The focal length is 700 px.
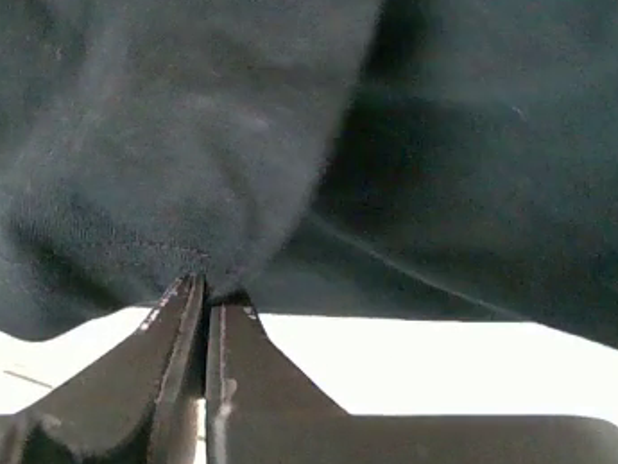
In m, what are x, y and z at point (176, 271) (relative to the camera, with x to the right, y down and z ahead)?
(-0.029, 0.009, 0.151)

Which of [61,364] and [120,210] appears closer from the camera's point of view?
[120,210]

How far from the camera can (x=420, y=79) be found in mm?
133

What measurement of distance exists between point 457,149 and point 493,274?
0.026 metres

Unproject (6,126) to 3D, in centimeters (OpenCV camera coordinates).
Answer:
(-6.9, -2.4, 15.3)

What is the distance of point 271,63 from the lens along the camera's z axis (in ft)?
0.433

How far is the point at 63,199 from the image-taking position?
0.149 metres

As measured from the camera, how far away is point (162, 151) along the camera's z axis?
0.458 ft

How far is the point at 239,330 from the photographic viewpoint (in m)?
0.108

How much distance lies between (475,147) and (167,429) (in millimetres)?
86

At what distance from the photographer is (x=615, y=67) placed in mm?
118

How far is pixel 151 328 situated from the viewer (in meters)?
0.108

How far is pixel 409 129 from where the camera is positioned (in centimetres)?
13.9

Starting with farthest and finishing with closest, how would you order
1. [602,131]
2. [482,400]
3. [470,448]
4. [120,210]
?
[482,400], [120,210], [602,131], [470,448]

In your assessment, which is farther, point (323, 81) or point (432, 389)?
point (432, 389)

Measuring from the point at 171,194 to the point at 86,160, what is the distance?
0.020 metres

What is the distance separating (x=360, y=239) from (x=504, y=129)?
3.7cm

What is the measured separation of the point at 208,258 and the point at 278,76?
0.136 feet

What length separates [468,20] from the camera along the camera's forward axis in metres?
0.124

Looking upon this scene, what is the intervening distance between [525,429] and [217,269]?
0.376 feet

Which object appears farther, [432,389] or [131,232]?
[432,389]

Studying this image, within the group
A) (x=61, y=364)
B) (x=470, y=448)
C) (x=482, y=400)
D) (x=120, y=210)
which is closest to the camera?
(x=470, y=448)

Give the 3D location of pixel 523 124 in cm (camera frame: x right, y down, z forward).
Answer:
(3.8, -1.9, 12.8)
